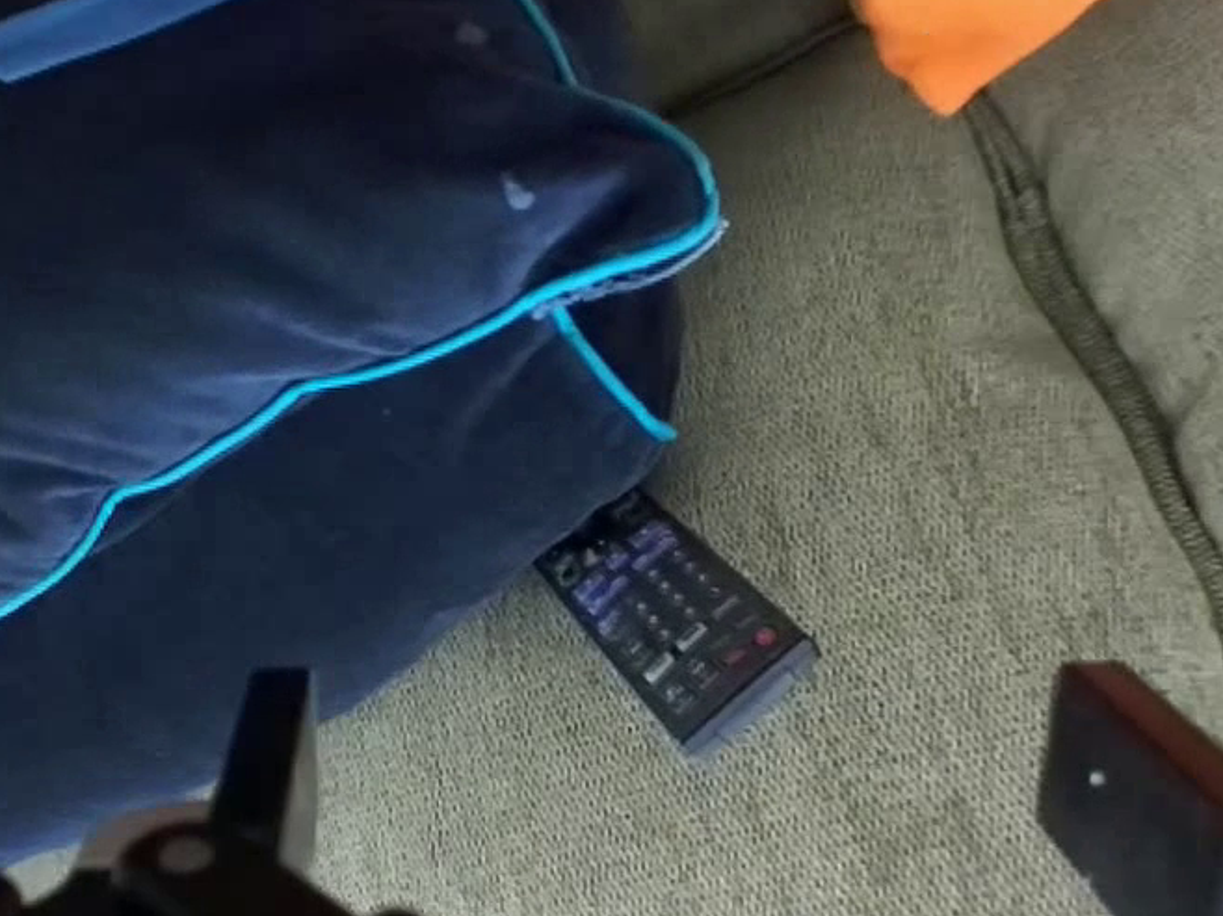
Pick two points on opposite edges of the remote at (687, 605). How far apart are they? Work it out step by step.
Actual span ≈ 4.9 cm
Opposite edges: (613, 666), (732, 569)
Span in pixels = √((732 − 613)² + (666 − 569)²) = 154 px
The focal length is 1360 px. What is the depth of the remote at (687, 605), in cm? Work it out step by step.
Depth = focal length × actual span / span in pixels = 1360 × 4.9 / 154 = 43.3 cm
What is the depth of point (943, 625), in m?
0.459
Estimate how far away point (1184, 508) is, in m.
0.478
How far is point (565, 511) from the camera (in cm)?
45.7
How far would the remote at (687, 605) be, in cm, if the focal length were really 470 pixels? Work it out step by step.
Depth = focal length × actual span / span in pixels = 470 × 4.9 / 154 = 15.0 cm
